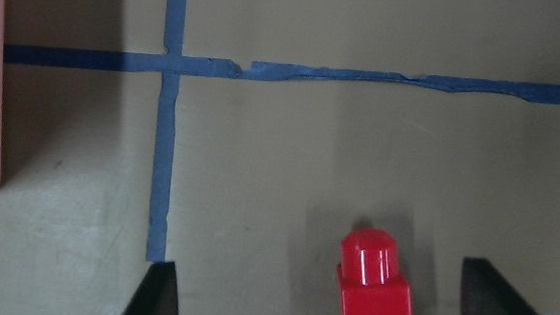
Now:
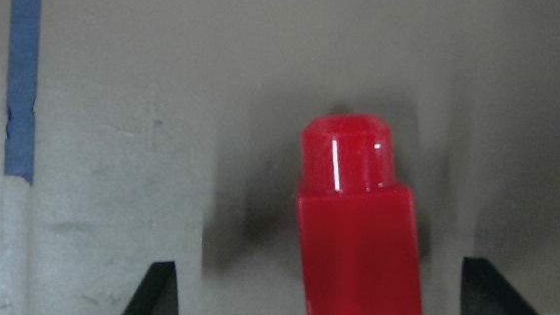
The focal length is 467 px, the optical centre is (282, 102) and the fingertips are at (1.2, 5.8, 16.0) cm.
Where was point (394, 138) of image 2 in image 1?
[398, 245]
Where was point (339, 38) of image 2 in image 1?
[363, 178]
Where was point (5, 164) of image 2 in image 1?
[146, 253]
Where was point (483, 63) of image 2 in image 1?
[454, 195]
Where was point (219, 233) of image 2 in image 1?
[285, 301]
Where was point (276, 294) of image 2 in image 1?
out of view
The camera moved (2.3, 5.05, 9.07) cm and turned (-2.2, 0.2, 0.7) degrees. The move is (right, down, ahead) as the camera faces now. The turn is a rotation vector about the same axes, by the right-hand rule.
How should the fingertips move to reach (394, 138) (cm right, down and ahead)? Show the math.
Match in image 1: (398, 245)
Lens distortion: small
Without the rotation = (398, 245) rotated by (2.2, -0.2, -0.7) degrees = (397, 224)
Disparity in y = 224 - 138 = 86 px
Pixels from centre = 224 - 102 = 122 px
Depth = (focal length × move down - pixels from centre × move ahead) / disparity = (467 × 5.05 - 122 × 9.07) / 86 = (2358.35 - 1106.54) / 86 = 1251.81 / 86 = 14.6 cm
Right of the camera = (x - centre x) × depth / focal length = (394 - 282) × 14.6 / 467 = 3.5 cm
Down from the camera = (y - centre y) × depth / focal length = (138 - 102) × 14.6 / 467 = 1.1 cm
Offset = (right, down, depth) - fingertips = (3.5, 1.1, 14.6) - (1.2, 5.8, 16.0) = (2.3, -4.7, -1.4) cm
Between the fingers? no
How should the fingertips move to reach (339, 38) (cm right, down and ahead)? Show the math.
Match in image 1: (363, 178)
Lens distortion: small
Without the rotation = (363, 178) rotated by (2.2, -0.2, -0.7) degrees = (362, 159)
Disparity in y = 159 - 38 = 121 px
Pixels from centre = 159 - 102 = 57 px
Depth = (focal length × move down - pixels from centre × move ahead) / disparity = (467 × 5.05 - 57 × 9.07) / 121 = (2358.35 - 516.99) / 121 = 1841.36 / 121 = 15.2 cm
Right of the camera = (x - centre x) × depth / focal length = (339 - 282) × 15.2 / 467 = 1.9 cm
Down from the camera = (y - centre y) × depth / focal length = (38 - 102) × 15.2 / 467 = -2.1 cm
Offset = (right, down, depth) - fingertips = (1.9, -2.1, 15.2) - (1.2, 5.8, 16.0) = (0.7, -7.9, -0.8) cm
Between the fingers? no
